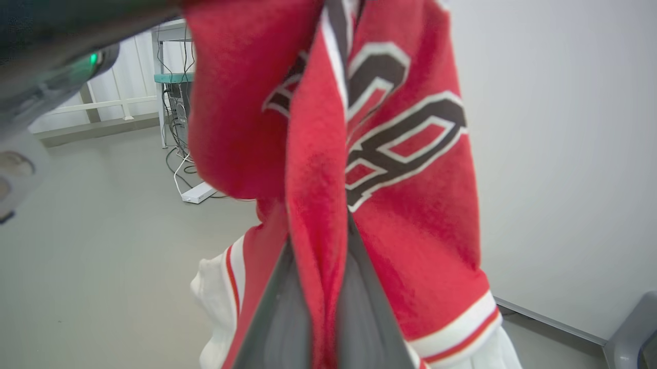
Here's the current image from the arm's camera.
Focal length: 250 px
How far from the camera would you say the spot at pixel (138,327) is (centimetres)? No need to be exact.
62
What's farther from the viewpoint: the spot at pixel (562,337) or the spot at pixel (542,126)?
spot at pixel (562,337)
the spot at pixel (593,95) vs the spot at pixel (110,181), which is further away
spot at pixel (110,181)
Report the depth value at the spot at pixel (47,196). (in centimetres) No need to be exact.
119
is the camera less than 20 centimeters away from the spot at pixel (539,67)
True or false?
false
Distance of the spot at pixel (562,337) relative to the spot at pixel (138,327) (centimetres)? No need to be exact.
109
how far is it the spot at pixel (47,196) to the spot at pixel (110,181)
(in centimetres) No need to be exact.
27
